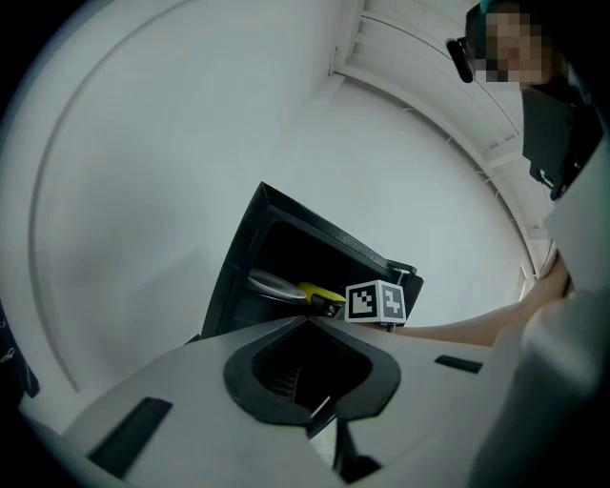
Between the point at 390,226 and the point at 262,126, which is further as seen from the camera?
the point at 390,226

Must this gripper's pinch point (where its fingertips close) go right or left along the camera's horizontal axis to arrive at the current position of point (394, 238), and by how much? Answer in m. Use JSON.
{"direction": "right", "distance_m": 0.620}

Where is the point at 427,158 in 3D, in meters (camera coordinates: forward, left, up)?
(0.939, -1.084, 0.762)

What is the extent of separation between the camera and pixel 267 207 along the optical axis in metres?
0.167

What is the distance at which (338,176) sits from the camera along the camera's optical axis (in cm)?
91.8

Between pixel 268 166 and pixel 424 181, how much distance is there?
4.055 feet

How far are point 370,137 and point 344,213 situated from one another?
26.88 inches

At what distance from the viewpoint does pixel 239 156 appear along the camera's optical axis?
58.6 cm

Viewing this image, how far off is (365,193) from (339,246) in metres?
0.863

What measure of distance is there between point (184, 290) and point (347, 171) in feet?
3.730

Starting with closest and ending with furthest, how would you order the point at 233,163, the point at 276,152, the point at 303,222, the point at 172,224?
1. the point at 303,222
2. the point at 172,224
3. the point at 233,163
4. the point at 276,152

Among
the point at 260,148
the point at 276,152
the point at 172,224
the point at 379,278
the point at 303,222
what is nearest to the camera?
the point at 303,222

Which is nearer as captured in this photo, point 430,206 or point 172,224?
point 172,224

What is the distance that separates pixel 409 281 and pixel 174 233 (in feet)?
2.434

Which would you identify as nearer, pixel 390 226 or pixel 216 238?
pixel 216 238

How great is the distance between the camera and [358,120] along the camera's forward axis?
3.033 ft

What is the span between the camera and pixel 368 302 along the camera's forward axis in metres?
0.209

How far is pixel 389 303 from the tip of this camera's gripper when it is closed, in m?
0.160

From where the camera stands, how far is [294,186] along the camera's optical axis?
2.966 ft

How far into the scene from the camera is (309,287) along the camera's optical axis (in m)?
0.378

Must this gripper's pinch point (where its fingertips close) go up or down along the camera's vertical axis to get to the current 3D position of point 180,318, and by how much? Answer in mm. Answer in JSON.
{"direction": "down", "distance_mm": 241}

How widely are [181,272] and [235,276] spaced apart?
0.508 meters

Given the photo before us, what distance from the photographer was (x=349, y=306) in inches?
9.15

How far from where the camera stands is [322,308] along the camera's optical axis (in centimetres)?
32.4

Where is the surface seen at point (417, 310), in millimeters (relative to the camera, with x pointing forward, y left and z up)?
(923, -902, -532)

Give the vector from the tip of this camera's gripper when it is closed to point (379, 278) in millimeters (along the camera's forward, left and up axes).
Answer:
(213, -173, -31)

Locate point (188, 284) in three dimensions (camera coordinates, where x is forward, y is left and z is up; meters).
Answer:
(0.480, 0.478, -0.165)
